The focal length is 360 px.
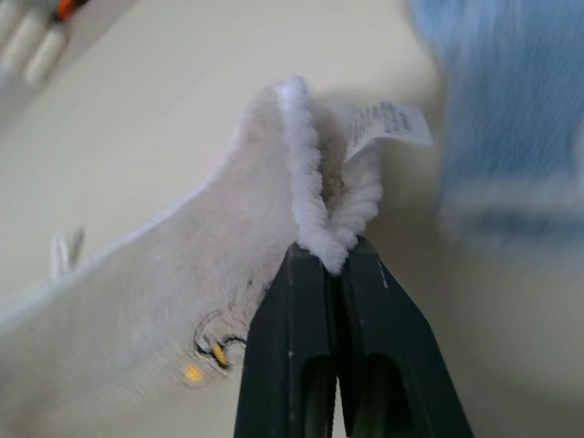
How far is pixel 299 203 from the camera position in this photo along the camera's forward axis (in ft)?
0.286

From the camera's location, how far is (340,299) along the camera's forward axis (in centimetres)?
7.2

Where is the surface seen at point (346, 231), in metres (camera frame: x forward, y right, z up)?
(0.083, 0.014, -0.003)

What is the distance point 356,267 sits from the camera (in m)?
0.073

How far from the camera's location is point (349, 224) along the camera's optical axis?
0.285 feet

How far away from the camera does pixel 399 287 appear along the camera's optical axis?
71 mm

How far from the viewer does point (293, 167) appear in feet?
0.312

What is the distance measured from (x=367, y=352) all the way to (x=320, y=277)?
0.055ft

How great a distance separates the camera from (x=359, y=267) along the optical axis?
0.240 feet

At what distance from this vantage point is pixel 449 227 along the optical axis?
10.2cm

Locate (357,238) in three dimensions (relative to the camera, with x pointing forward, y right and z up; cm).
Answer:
(8.2, 1.6, -0.5)

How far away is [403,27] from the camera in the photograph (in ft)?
0.493

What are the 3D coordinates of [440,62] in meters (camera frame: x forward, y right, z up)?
(0.127, 0.054, 0.055)
